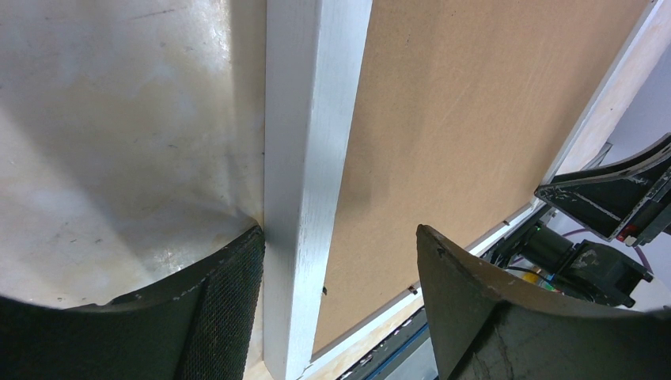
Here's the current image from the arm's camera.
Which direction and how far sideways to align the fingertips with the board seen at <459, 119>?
right: 6.5 centimeters
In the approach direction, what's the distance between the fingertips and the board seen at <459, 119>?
7.0 centimeters
